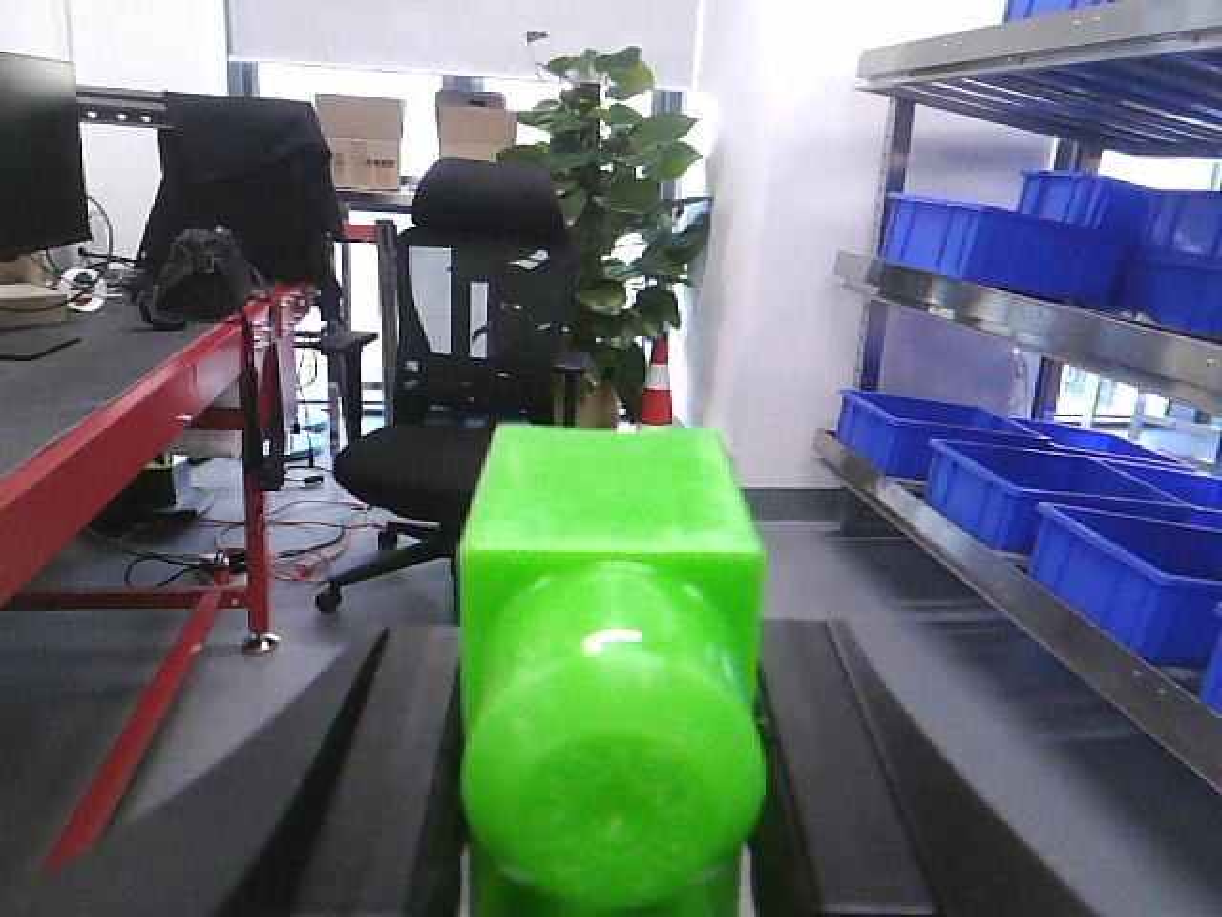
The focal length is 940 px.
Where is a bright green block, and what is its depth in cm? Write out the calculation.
Position in the image: (613, 553)
Opposite edges: (463, 671), (755, 671)
Span in the image = 755 - 463 = 292 px
Physical span ≈ 2.7 cm
Depth = focal length × physical span / span in the image = 940 × 2.7 / 292 = 8.7 cm
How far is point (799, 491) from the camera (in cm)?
287.0
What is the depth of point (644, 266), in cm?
314.2
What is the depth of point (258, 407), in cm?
191.2
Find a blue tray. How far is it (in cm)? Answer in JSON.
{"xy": [1138, 574], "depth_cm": 158.3}
